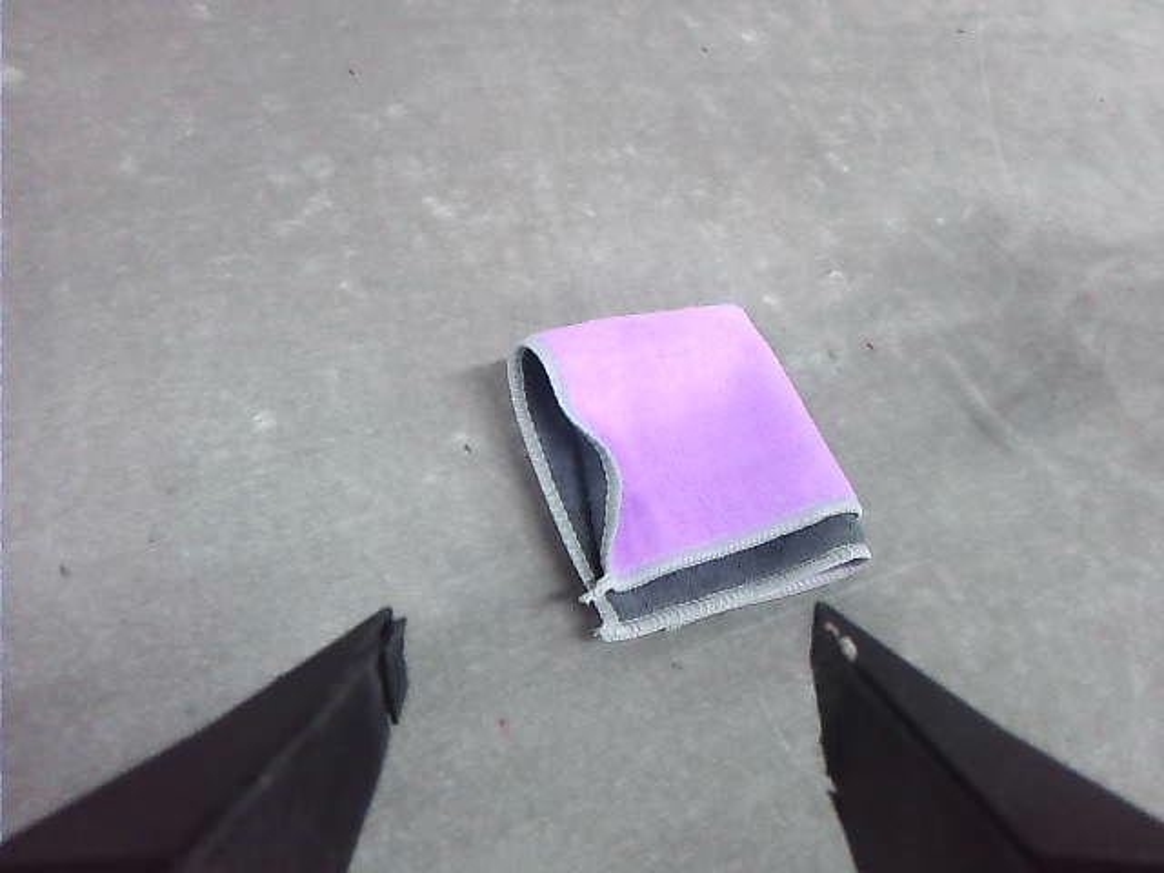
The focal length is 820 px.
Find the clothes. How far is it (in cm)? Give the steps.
Location: (692, 464)
Edge pixels: (642, 315), (734, 608)
Size in the image = √((734 − 642)² + (608 − 315)²) = 307 px
Physical size ≈ 13.6 cm
Distance = focal length × physical size / size in the image = 820 × 13.6 / 307 = 36.3 cm
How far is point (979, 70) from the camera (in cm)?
60.6
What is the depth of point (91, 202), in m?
0.371
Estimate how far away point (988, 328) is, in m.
0.456
